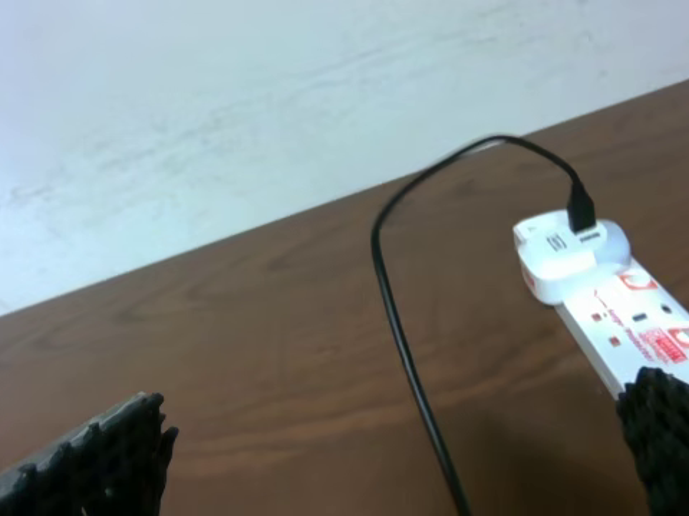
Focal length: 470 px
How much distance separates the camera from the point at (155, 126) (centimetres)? 55.6 centimetres
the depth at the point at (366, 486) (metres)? 0.281 metres
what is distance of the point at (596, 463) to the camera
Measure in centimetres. 24.0 centimetres
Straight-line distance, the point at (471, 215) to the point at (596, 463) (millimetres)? 268 millimetres
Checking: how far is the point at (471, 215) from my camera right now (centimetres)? 46.0 centimetres
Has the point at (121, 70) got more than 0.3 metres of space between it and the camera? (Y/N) Y
